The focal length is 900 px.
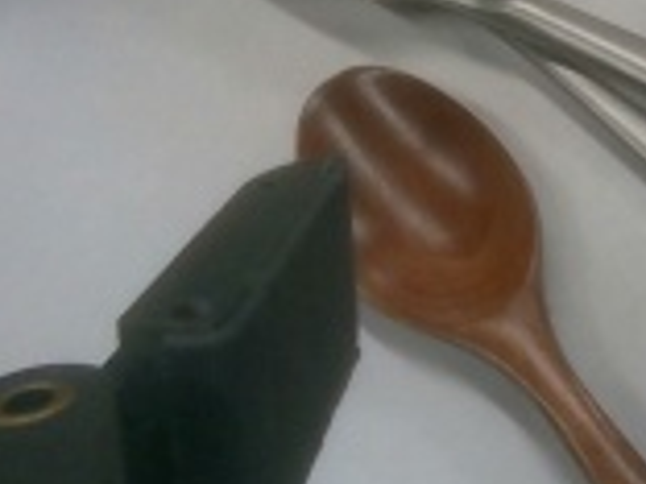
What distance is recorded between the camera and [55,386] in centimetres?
7.5

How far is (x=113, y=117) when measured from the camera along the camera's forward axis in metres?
0.24

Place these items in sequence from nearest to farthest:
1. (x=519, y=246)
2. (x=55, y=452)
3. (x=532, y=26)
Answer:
(x=55, y=452) → (x=519, y=246) → (x=532, y=26)

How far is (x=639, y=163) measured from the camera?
179mm

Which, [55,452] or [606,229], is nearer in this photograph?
[55,452]

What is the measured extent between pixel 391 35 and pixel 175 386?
0.17 metres

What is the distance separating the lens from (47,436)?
69mm

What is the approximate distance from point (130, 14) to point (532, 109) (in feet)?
0.40

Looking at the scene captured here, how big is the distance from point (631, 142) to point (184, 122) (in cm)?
11.1

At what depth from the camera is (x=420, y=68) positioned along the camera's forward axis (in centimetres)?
21.4

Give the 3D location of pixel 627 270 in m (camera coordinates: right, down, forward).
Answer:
(0.059, 0.006, 0.169)

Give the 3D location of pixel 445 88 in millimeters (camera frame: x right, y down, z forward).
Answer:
(28, -36, 208)

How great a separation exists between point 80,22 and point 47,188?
5.5 centimetres

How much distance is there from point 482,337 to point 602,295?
0.03 meters

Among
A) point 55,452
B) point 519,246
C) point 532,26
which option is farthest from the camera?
point 532,26

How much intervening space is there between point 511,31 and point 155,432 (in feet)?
0.49

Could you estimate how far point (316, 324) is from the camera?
0.293 ft

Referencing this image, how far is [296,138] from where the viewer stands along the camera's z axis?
19.6cm

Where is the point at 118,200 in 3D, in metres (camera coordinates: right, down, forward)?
(-0.046, -0.010, 0.227)

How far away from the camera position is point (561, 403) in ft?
0.51

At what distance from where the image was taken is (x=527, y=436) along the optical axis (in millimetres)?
162

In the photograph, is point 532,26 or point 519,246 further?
point 532,26

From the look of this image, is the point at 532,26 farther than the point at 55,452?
Yes
